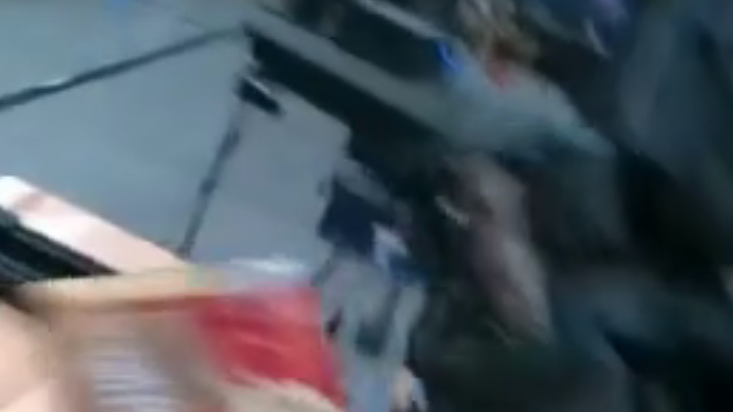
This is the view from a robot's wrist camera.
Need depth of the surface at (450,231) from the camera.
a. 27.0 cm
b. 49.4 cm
a
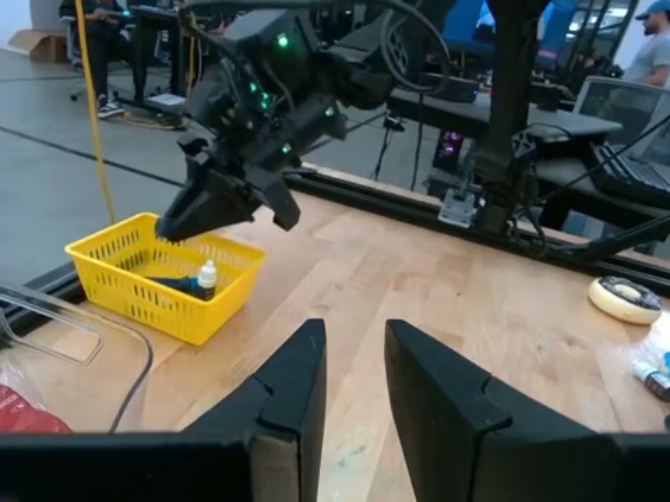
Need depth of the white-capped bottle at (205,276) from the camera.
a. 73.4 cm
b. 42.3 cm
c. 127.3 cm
b
